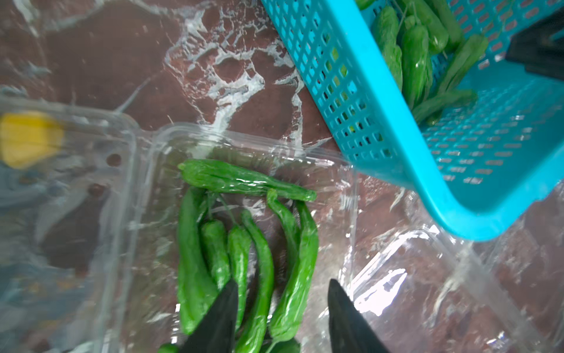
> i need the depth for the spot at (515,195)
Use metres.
0.098
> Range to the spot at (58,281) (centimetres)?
13.8
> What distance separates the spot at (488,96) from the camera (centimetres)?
20.6
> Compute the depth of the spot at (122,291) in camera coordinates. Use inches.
5.8
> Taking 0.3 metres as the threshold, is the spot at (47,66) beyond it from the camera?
nope
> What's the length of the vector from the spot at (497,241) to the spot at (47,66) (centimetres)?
46.8
